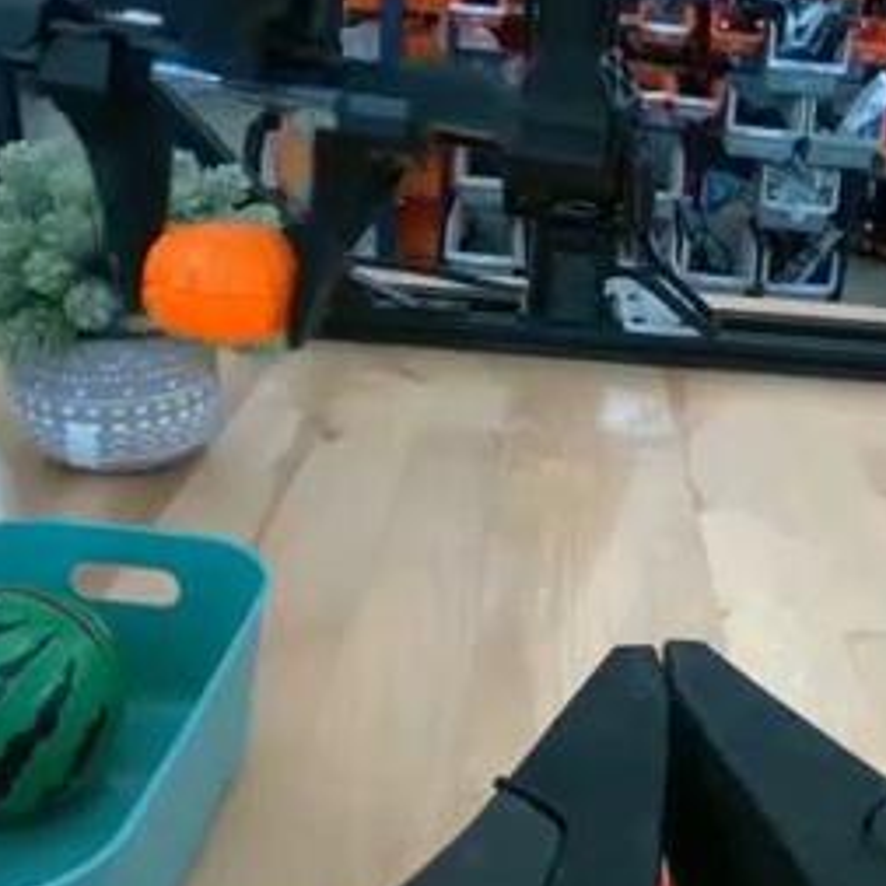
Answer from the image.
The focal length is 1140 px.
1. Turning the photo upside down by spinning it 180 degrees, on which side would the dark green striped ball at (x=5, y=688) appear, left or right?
right
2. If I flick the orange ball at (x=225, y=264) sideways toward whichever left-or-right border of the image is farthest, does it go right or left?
right
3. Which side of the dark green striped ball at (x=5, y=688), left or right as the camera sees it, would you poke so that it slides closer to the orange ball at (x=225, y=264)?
left
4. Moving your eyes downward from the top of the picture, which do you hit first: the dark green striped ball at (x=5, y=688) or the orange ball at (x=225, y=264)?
the orange ball
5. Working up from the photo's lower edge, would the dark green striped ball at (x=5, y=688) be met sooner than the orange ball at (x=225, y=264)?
yes
